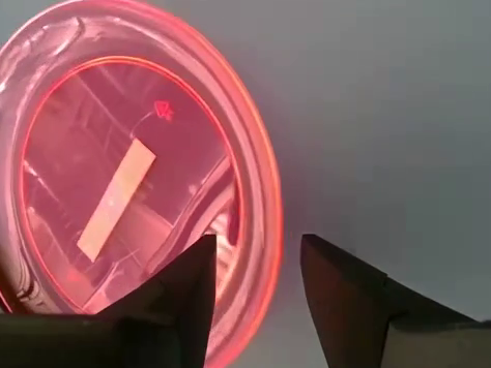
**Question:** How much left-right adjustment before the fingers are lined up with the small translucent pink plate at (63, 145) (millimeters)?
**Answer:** Maybe 84 millimeters left.

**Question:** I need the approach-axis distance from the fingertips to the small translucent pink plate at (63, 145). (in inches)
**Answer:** 2.0 inches more.

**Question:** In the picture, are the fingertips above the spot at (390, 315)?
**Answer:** Yes.

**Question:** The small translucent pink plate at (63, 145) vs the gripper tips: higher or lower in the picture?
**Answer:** In the picture, the small translucent pink plate at (63, 145) appears higher than the gripper tips.

